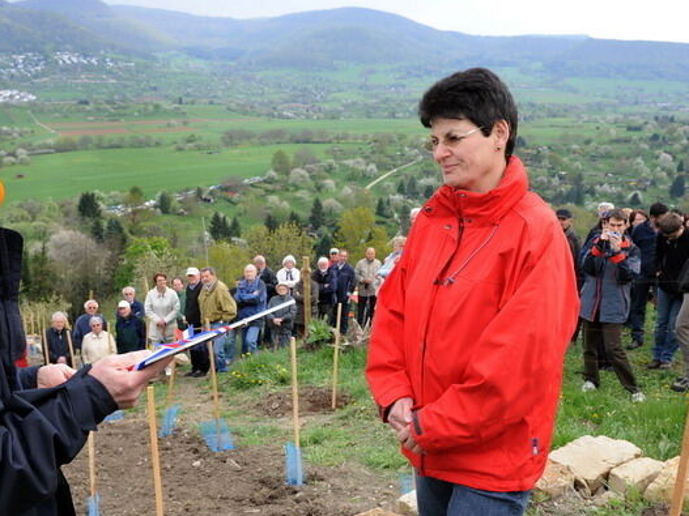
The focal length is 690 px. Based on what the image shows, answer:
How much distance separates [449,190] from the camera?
2.26 metres

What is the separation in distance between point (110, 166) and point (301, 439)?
250 ft

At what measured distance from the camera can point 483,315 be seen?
2049 millimetres

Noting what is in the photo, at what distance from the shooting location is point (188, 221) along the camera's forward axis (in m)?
49.0

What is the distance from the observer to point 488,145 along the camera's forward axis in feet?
7.08

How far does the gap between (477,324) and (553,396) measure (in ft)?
1.01

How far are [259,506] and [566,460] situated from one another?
2265 millimetres

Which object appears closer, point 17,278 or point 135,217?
point 17,278

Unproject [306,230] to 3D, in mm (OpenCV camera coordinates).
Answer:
(-2391, -1715, 42989)

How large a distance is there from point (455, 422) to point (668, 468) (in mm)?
2747

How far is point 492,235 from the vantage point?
6.88 ft

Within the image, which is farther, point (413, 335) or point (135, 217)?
point (135, 217)

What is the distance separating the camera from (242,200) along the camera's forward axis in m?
57.3

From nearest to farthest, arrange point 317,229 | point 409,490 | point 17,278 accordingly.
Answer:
point 17,278 < point 409,490 < point 317,229

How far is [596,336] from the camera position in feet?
24.8

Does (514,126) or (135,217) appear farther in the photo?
(135,217)

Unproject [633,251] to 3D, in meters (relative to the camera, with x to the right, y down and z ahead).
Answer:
(2.95, -0.07, 7.20)

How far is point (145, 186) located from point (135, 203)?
1553cm

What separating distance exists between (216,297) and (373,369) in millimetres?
7814

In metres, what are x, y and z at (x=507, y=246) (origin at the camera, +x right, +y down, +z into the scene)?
(0.48, -0.03, 2.04)

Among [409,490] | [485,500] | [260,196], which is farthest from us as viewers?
[260,196]

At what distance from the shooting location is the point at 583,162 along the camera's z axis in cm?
6982

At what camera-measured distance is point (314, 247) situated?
34.7 metres
